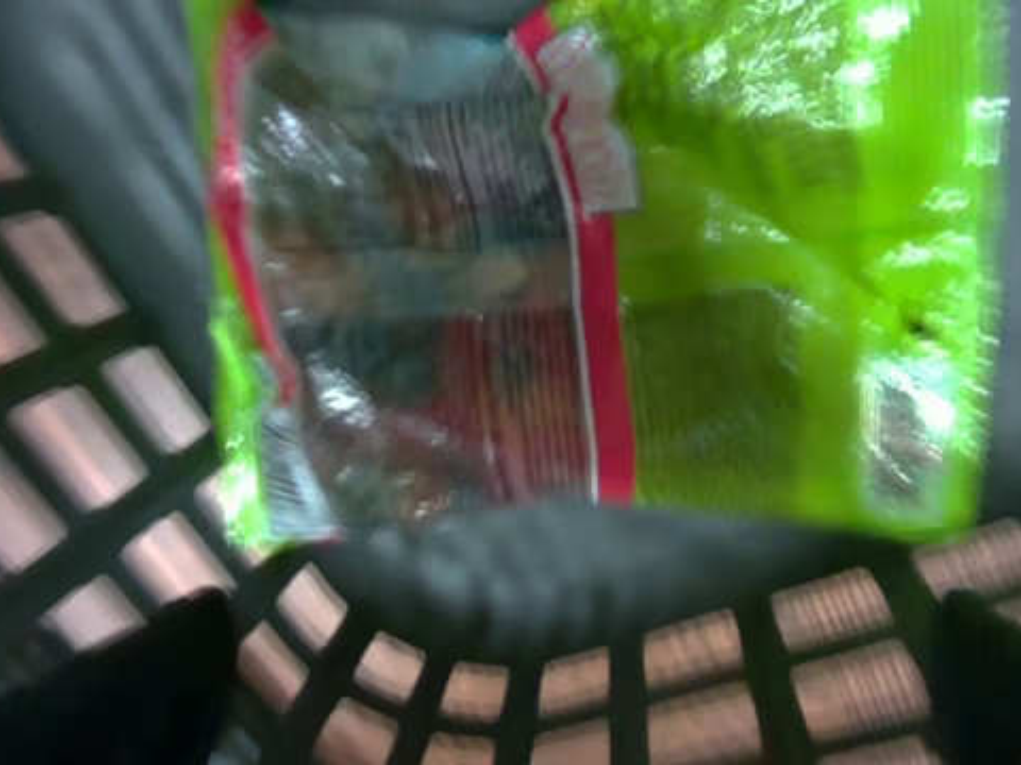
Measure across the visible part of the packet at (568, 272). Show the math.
Physical size ≈ 16.6 cm
Endpoints: (215, 272), (992, 272)
Apparent size = 992 − 215 = 777 px
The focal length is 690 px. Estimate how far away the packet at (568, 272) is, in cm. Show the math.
Distance from the camera = focal length × physical size / apparent size = 690 × 16.6 / 777 = 14.7 cm
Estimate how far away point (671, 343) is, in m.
0.15
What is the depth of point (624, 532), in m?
0.19
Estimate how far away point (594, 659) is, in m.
0.19
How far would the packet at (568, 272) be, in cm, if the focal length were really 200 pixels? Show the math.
Distance from the camera = focal length × physical size / apparent size = 200 × 16.6 / 777 = 4.3 cm
